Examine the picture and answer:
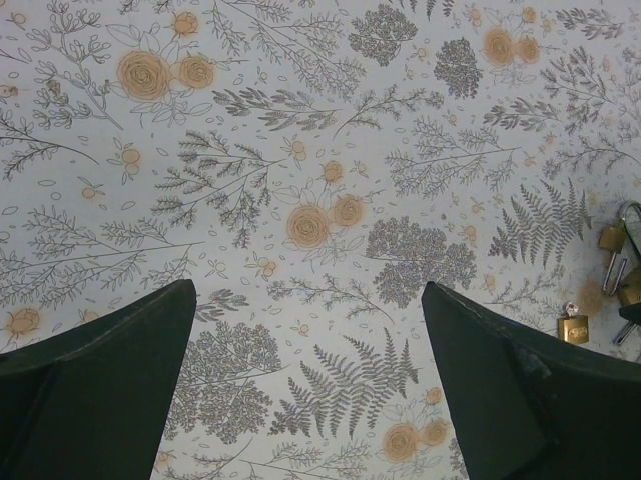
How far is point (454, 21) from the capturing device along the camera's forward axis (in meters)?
0.398

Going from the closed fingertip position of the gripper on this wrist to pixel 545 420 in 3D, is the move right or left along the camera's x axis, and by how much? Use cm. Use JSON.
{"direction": "right", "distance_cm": 4.5}

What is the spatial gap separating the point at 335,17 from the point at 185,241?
24.4 cm

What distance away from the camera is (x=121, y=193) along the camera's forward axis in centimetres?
30.9

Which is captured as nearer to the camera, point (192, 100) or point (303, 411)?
point (192, 100)

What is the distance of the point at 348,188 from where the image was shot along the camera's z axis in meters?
0.367

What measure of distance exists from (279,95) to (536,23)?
312 mm

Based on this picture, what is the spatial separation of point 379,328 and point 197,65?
11.26 inches

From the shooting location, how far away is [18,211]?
28.7 centimetres

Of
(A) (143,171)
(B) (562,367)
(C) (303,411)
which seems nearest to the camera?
(B) (562,367)

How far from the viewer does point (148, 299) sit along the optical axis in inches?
4.72

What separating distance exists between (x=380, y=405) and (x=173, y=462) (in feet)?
0.635

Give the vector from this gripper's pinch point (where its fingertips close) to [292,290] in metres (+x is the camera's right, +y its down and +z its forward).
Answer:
(-0.016, 0.024, 0.205)

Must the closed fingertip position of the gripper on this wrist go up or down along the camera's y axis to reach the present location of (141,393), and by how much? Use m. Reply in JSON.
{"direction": "down", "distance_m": 0.022}

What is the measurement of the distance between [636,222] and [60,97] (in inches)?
25.05

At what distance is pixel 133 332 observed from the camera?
0.329 feet

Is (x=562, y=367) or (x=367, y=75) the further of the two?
(x=367, y=75)

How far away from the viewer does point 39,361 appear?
0.074m

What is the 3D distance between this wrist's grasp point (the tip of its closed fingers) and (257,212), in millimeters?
203

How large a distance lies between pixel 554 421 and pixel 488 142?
0.400 metres

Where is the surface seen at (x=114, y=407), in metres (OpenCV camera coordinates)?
(-0.046, 0.038, 0.091)

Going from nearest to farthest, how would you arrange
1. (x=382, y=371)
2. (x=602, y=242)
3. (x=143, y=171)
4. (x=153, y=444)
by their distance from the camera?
(x=153, y=444), (x=143, y=171), (x=382, y=371), (x=602, y=242)

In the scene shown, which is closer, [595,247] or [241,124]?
[241,124]

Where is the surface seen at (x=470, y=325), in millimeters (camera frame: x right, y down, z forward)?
(43, 22, 106)

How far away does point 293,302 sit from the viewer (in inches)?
13.96

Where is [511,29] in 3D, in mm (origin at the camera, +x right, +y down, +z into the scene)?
(215, -233, 421)

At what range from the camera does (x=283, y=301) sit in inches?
13.84
